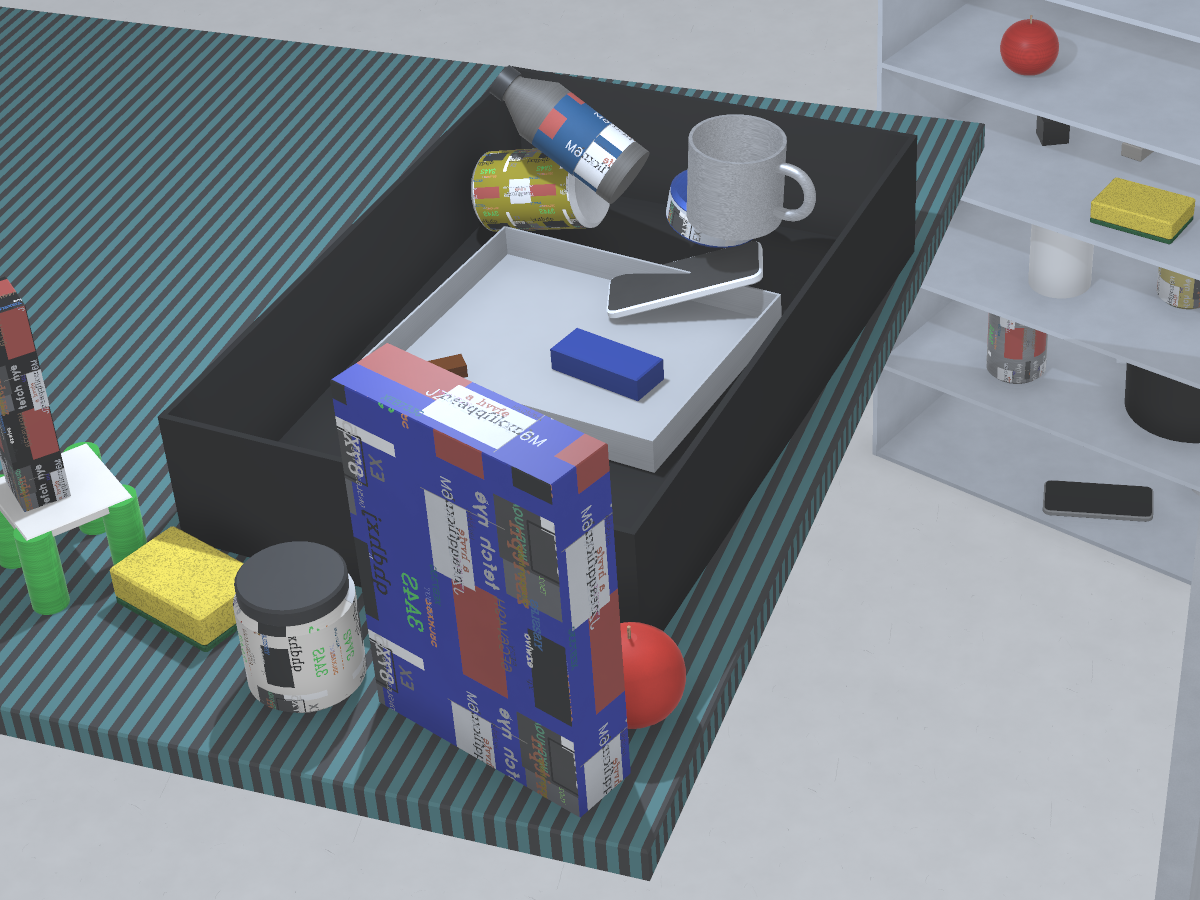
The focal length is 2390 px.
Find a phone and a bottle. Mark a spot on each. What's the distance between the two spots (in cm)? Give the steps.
Phone: at (686, 286), depth: about 208.4 cm
Bottle: at (571, 133), depth: about 208.0 cm
Offset across the image: about 16.6 cm
Depth offset = 208.4 - 208.0 = 0.4 cm
Distance = sqrt(offset across the image^2 + depth offset^2) = sqrt(16.6^2 + 0.4^2) = 16.6 cm
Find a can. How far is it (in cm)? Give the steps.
Position in the image: (531, 193)
Edges: (538, 150), (541, 229)
Apparent size = sqrt((541 - 538)^2 + (229 - 150)^2) = 79 px
Real size: about 7.1 cm
Distance from the camera = focal length * real size / apparent size = 2390 * 7.1 / 79 = 214.8 cm
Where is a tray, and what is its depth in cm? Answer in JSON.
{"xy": [570, 293], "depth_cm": 214.1}
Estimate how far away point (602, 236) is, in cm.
222.1
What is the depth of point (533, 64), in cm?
428.5
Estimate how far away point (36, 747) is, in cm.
292.4
